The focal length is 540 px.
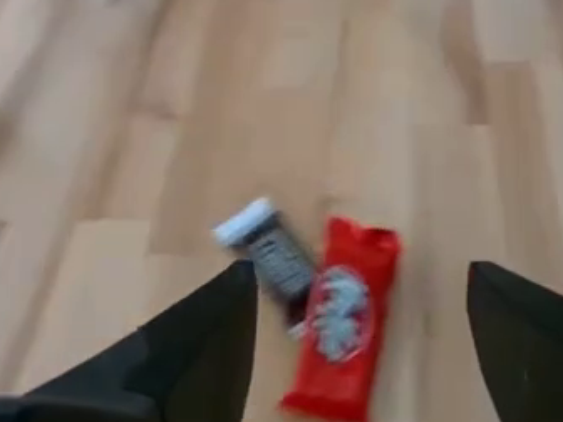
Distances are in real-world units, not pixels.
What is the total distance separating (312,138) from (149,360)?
0.798 feet

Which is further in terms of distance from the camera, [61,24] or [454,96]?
[61,24]

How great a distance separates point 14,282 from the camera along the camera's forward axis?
0.286 meters

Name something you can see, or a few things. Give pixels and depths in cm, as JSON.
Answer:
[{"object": "dark brown-and-silver candy", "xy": [268, 248], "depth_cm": 26.0}, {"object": "red-wrapped candy", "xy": [344, 322], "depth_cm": 22.6}]

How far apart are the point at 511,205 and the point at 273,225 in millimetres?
116

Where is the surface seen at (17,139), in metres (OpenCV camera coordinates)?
(-0.163, -0.044, 0.344)

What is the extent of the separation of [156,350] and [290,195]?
21.6cm

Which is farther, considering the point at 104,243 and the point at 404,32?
the point at 404,32

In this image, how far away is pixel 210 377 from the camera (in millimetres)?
76

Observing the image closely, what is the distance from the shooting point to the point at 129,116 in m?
0.337

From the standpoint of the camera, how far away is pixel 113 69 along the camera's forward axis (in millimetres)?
364

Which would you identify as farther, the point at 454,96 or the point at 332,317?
the point at 454,96

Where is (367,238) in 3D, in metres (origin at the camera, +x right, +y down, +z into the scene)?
(0.039, 0.012, 0.242)

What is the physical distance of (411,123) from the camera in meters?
0.293

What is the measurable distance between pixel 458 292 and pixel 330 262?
0.192 feet

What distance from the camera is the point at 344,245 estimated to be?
9.48 inches

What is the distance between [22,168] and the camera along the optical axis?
329 mm

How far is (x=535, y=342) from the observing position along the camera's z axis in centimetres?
7.8
